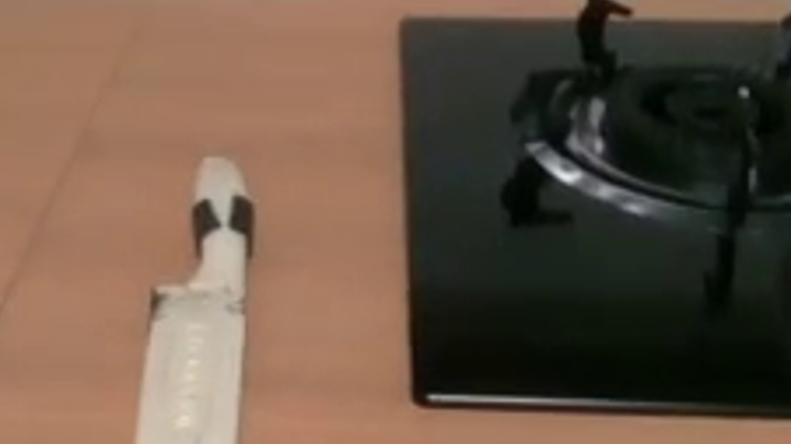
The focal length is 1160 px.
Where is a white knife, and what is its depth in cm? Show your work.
Pixel: (190, 375)
Edge pixels: (150, 350), (244, 357)
Span in the image = √((244 − 150)² + (357 − 350)²) = 94 px
Physical span ≈ 4.0 cm
Distance from the camera = focal length × physical span ÷ span in the image = 1160 × 4.0 ÷ 94 = 49.4 cm
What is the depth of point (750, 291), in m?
0.53
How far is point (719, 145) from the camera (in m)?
0.62
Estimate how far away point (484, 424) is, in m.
0.47
